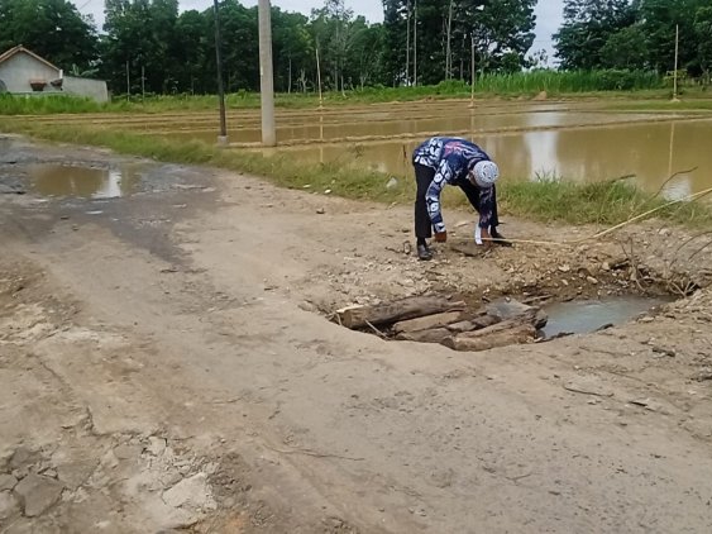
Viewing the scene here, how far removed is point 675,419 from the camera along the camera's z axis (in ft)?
11.7

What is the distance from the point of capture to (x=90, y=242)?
7.92m

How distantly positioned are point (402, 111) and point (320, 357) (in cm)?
3037

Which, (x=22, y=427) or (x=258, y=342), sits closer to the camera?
(x=22, y=427)

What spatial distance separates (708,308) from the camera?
5.12 metres

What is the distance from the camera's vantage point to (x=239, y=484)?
3143 millimetres

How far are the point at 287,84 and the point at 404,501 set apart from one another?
59.1 m

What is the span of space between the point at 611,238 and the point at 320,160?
8568mm

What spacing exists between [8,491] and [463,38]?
57.5 metres

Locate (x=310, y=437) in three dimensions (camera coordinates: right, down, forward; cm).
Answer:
(-21, 79, 352)

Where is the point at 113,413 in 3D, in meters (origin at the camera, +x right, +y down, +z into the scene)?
(-1.23, 0.74, 3.84)

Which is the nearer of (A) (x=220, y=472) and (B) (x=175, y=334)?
(A) (x=220, y=472)

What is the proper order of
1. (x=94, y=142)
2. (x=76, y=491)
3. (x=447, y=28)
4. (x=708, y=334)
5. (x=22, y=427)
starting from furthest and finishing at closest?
1. (x=447, y=28)
2. (x=94, y=142)
3. (x=708, y=334)
4. (x=22, y=427)
5. (x=76, y=491)

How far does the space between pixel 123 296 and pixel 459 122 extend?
2142 centimetres

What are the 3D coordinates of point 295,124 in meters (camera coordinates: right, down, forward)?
(-2.10, -4.93, 26.30)

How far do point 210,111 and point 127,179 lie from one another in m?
23.0

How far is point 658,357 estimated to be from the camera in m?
4.36

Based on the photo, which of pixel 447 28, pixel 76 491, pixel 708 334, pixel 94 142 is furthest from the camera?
pixel 447 28

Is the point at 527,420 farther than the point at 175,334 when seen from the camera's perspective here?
No

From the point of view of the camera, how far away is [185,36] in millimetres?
56915

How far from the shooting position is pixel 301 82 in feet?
191

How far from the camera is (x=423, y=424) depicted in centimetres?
360

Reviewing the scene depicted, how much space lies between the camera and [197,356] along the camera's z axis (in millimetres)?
4582
